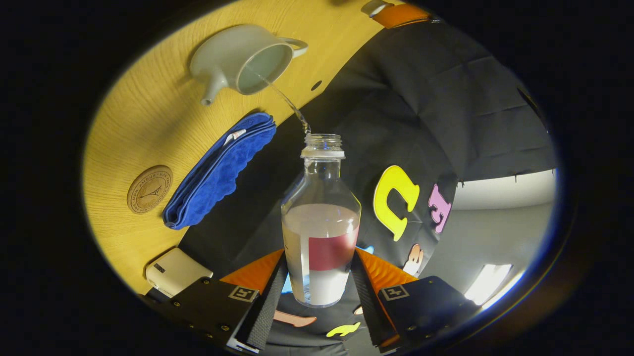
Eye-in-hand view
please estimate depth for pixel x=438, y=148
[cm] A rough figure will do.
64 cm

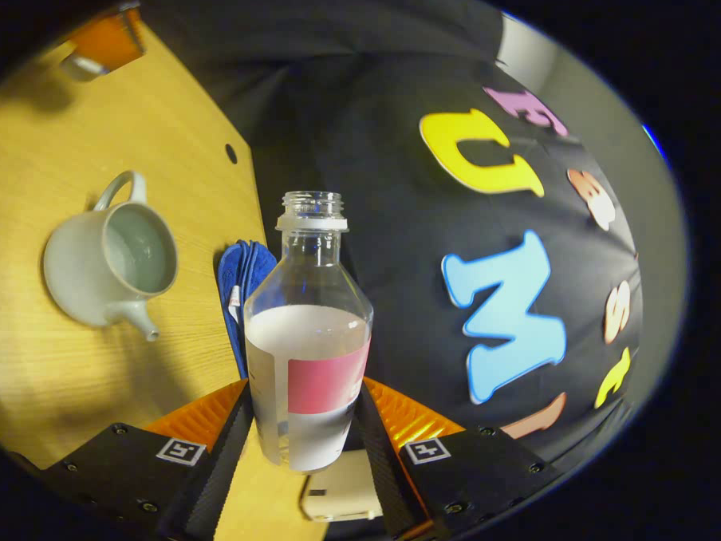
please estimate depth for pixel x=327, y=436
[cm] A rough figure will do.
10 cm

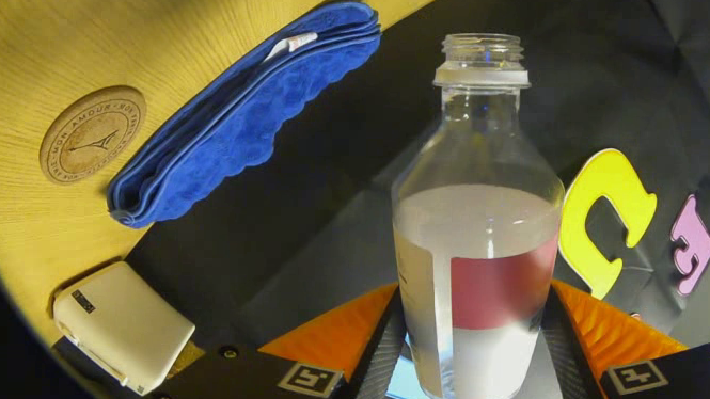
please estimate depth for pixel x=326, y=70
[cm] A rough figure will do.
34 cm

